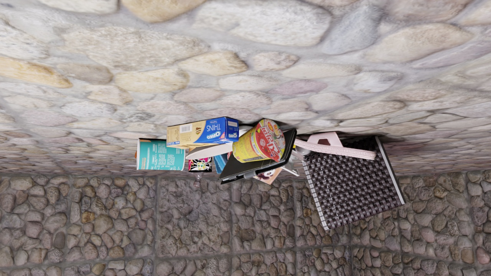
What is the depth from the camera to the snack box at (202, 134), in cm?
90.2
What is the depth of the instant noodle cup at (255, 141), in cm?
88.4
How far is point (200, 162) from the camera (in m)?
1.21
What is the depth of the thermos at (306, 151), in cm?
125.5
